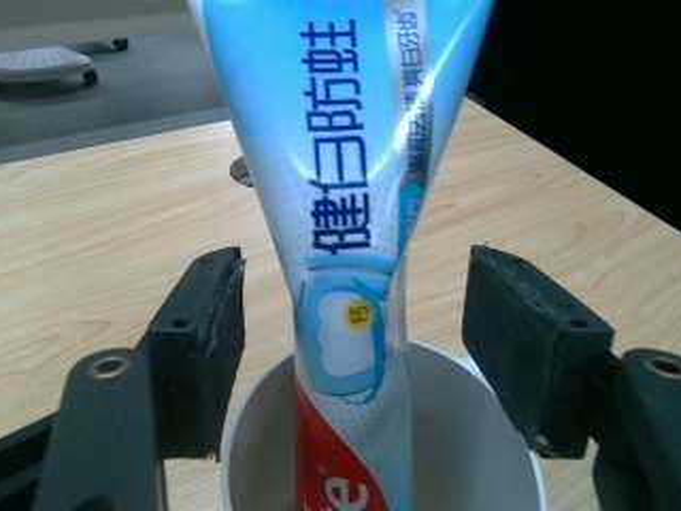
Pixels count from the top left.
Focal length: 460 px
**What's the depth to the toothpaste tube seen at (350, 245)? (in mm) Answer in JSON.**
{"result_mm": 90}

**Distance of the white cup seen at (271, 448) from the lens? (in mm) Answer in JSON.**
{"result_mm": 132}

**Point (571, 113) is how far from the camera? (in mm) Answer in JSON.**
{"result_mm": 1292}

**Could you estimate how far point (362, 358) is from the camera? (in mm) Answer in JSON.**
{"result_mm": 92}

**What is the depth value of point (377, 271)? (in mm) Answer in JSON.**
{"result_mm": 90}

